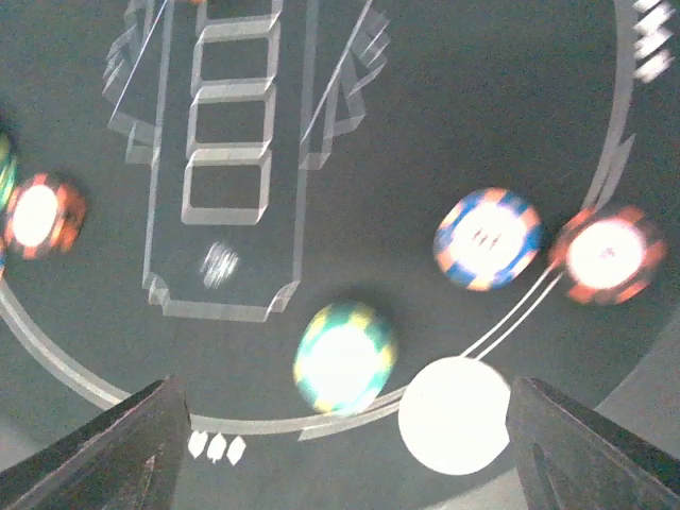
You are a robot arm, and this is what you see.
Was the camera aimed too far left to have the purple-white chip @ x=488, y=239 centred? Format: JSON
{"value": "yes"}
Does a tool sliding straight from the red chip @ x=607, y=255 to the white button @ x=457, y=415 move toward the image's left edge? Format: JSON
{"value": "yes"}
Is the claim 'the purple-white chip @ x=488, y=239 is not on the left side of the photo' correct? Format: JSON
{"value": "yes"}
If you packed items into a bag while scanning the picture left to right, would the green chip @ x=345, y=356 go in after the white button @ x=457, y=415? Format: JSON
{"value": "no"}
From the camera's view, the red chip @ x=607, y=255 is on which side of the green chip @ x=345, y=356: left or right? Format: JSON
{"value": "right"}
